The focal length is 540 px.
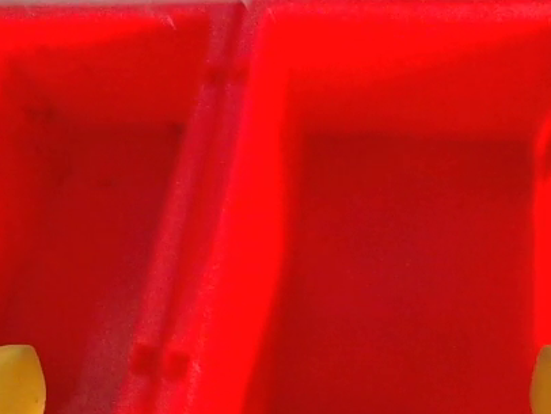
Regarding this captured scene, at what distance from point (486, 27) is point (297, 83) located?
0.238ft

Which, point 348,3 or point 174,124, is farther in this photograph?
point 174,124

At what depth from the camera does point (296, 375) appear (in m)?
0.205

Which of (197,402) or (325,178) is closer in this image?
(197,402)

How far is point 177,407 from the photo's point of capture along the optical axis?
135 millimetres

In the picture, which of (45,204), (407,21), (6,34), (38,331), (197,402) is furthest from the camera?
(45,204)

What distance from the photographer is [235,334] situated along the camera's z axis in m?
0.165

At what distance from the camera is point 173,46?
0.201 metres

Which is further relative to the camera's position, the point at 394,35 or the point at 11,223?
the point at 11,223

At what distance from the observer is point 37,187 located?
0.251 meters

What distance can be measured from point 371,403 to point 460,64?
0.126 m

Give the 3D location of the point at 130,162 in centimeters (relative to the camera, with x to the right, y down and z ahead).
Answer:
(-6.9, -2.2, 25.6)

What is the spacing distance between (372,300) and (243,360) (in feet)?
0.199

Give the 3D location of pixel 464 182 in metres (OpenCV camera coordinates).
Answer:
(0.078, -0.010, 0.218)

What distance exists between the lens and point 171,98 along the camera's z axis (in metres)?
0.233

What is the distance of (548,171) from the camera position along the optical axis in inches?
7.88

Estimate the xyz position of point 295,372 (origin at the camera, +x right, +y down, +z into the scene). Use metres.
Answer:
(0.007, 0.062, 0.205)

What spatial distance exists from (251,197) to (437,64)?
0.271 feet

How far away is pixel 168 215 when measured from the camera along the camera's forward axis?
15.6 centimetres

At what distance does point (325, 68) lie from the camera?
0.198 m

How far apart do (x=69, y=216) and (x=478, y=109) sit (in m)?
0.187

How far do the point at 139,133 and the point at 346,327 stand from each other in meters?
0.136

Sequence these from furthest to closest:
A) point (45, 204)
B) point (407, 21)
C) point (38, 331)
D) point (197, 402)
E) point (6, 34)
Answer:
1. point (45, 204)
2. point (38, 331)
3. point (6, 34)
4. point (407, 21)
5. point (197, 402)
